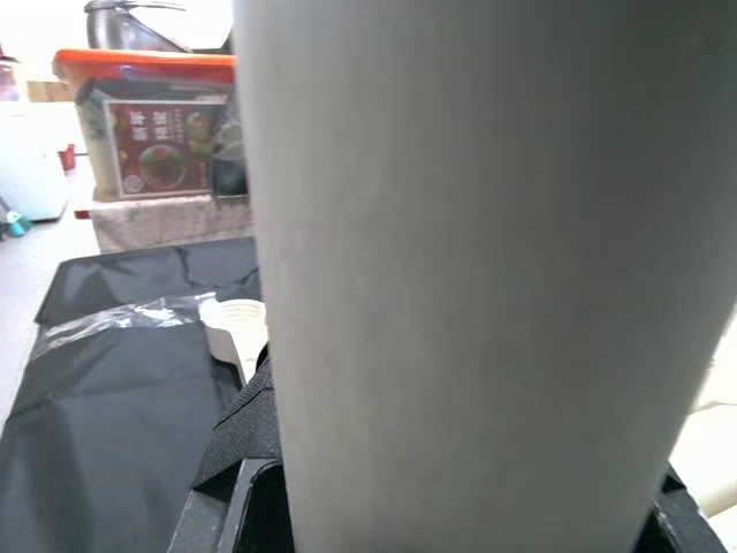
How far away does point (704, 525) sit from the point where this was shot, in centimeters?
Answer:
6.2 cm
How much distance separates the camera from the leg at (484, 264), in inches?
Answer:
1.8 in
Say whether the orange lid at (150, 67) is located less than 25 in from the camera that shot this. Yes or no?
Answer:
no
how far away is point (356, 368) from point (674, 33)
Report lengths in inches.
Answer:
1.7 in
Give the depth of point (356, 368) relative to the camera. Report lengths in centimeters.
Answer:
5.2 cm
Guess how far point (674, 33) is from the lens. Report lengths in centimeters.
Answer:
4.1 cm
